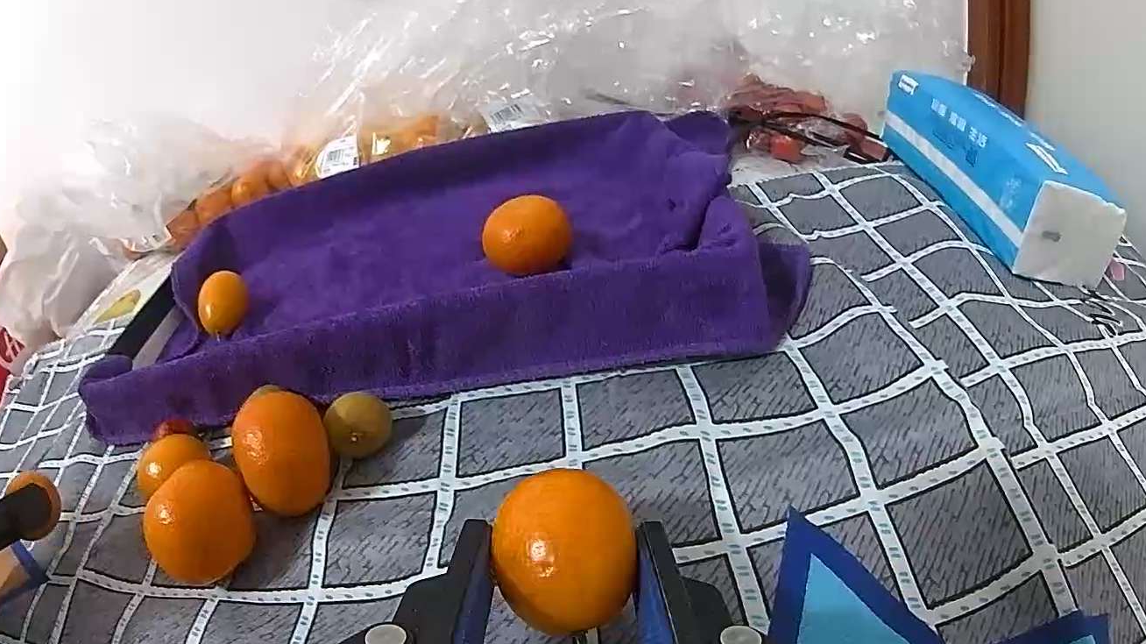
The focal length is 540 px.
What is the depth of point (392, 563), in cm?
14.9
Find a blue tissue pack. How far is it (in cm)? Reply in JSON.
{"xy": [988, 188], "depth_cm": 19.0}
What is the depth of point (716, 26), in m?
0.28
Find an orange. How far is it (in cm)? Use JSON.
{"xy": [564, 536], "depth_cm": 10.1}
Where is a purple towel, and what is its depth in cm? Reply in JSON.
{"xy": [370, 279], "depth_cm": 27.1}
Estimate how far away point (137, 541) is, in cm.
16.6
